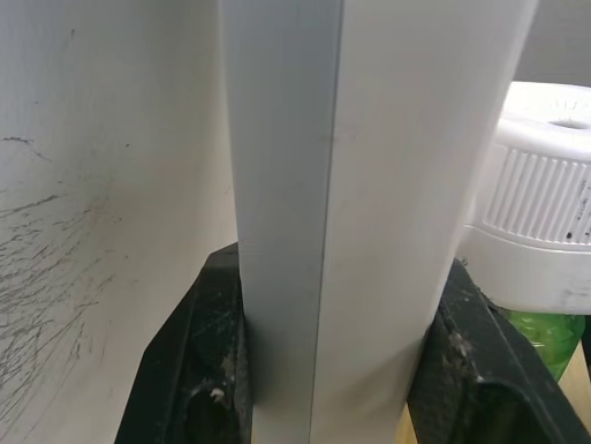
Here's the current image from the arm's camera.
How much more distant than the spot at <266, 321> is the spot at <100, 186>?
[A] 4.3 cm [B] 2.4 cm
[B] 2.4 cm
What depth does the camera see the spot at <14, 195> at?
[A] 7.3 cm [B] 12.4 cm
[A] 7.3 cm
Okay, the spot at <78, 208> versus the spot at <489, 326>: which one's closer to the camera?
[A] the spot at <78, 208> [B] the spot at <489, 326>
[B] the spot at <489, 326>
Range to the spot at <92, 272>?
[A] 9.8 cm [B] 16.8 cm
[A] 9.8 cm
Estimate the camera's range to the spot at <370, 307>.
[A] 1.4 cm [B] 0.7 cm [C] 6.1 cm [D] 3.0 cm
[C] 6.1 cm
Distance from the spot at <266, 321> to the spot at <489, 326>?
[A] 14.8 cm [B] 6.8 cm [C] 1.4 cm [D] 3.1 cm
[D] 3.1 cm
